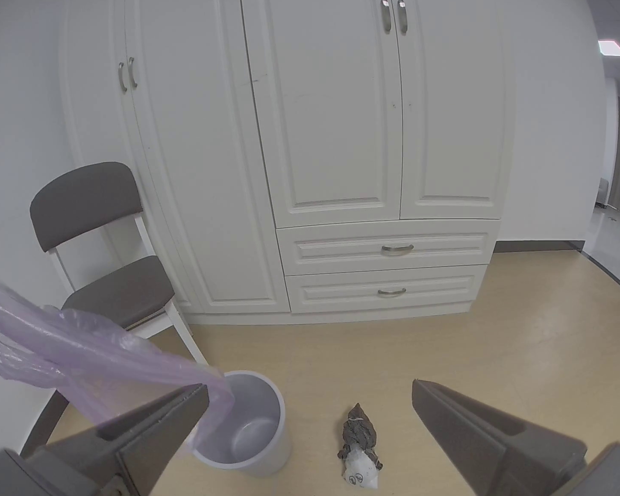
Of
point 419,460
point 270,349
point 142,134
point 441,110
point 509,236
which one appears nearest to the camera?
point 419,460

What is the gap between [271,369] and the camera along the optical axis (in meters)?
0.719

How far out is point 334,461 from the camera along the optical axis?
42.1 centimetres

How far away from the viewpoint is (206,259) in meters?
0.780

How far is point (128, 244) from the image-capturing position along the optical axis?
0.754m

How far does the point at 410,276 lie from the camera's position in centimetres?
77.0

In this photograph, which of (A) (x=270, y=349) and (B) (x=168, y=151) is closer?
(B) (x=168, y=151)

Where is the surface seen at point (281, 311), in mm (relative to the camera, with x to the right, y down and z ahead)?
(-116, 260, 880)

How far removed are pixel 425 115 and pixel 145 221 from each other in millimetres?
986

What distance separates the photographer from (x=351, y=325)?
885mm

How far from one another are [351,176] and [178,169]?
0.539m

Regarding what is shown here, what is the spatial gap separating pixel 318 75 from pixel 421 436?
101.9 cm

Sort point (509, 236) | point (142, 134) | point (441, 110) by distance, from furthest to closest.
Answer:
point (509, 236), point (142, 134), point (441, 110)

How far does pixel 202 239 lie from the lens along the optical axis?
0.743 meters

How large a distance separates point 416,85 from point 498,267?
47.95 inches

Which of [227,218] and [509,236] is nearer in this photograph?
[227,218]

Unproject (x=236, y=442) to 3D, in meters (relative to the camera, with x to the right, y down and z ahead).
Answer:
(-0.214, 0.555, 0.472)

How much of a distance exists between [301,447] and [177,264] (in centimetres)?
77.4

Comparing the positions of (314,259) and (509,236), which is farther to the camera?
(509,236)

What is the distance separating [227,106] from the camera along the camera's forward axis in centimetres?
55.4

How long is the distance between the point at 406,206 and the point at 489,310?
0.696 m

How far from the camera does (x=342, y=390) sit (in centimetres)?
61.9

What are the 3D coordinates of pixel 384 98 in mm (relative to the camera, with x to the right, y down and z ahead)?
(199, -408, 532)
